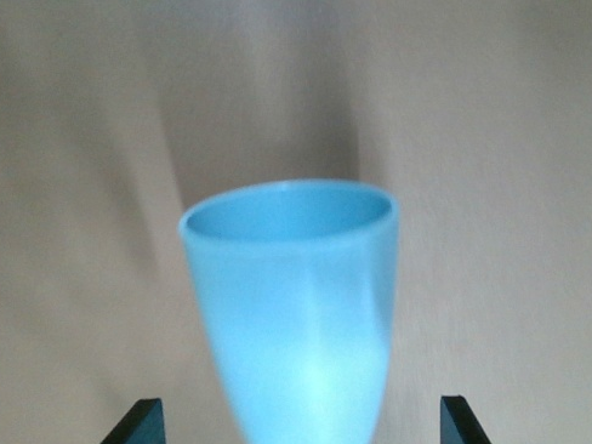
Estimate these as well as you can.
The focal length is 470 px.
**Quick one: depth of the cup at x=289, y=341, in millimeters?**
143 millimeters

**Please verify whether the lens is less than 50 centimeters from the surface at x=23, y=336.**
Yes

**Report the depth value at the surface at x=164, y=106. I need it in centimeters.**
20.2 centimeters

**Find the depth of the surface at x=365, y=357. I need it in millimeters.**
155 millimeters

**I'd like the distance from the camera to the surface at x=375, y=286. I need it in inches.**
6.4 inches

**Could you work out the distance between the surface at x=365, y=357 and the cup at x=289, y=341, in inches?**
1.2 inches

